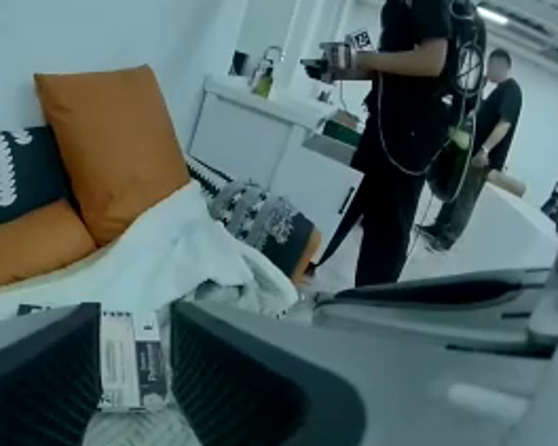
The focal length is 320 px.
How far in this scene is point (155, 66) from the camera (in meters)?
0.900

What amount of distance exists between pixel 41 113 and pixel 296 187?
1041mm

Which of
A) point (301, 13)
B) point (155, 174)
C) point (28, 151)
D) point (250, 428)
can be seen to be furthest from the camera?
point (301, 13)

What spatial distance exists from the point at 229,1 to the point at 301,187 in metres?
0.852

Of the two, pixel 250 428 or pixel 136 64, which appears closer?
pixel 250 428

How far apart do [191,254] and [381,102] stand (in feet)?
3.167

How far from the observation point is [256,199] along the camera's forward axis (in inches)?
38.21

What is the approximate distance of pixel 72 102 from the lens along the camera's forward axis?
0.548 m

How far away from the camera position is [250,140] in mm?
1346

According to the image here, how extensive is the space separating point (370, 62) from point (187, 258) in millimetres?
967

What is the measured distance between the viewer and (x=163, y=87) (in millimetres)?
1000

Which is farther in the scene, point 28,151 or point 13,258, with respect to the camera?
point 28,151

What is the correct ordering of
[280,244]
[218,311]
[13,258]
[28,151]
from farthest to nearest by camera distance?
1. [280,244]
2. [28,151]
3. [13,258]
4. [218,311]

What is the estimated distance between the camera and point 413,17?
3.526 feet

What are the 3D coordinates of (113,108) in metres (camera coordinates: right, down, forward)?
(-0.377, -0.266, 0.645)

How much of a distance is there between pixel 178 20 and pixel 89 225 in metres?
0.756

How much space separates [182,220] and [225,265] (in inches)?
6.14

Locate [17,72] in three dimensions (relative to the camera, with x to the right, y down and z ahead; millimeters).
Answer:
(-519, -303, 452)

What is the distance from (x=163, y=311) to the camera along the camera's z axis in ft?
2.025

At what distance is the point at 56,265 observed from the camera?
528 millimetres

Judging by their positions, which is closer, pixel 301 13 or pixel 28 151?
pixel 28 151

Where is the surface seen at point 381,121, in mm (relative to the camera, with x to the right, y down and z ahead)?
(414, -374, 1279)

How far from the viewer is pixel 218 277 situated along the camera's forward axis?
0.731 m
